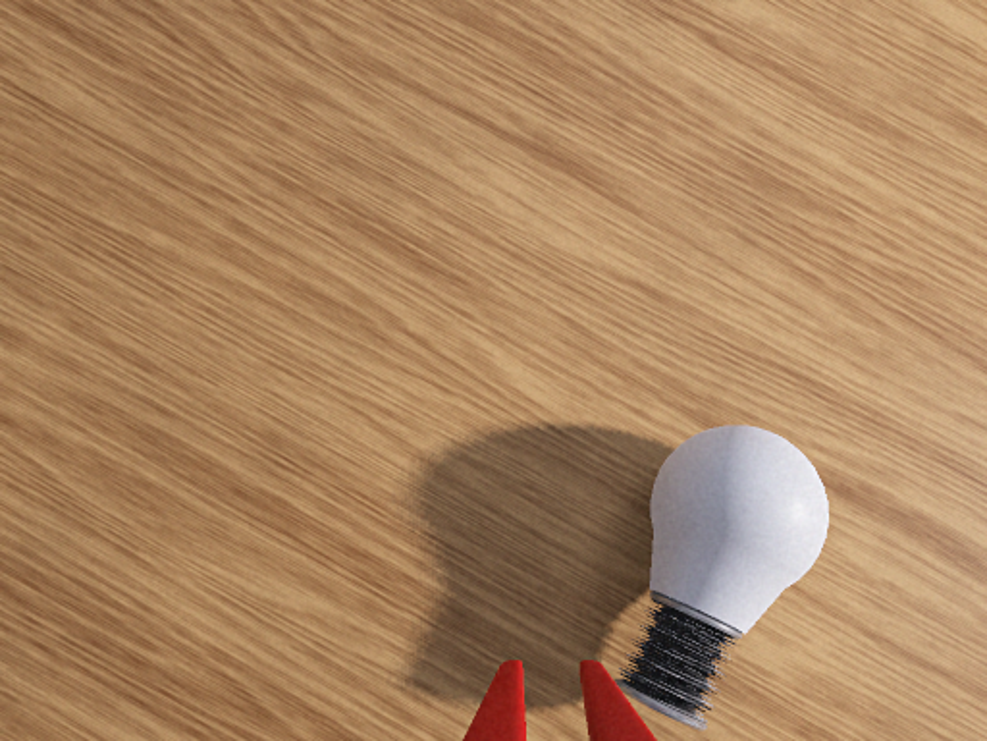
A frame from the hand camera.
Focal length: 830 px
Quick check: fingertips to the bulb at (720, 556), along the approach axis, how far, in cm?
5.5 cm.
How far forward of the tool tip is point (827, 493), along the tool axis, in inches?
4.0 in.
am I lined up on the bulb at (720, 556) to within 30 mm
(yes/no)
No.
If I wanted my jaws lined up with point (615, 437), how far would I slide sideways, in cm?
2.6 cm right.
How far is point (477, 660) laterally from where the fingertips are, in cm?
1.5 cm left.
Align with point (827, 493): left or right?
Right.
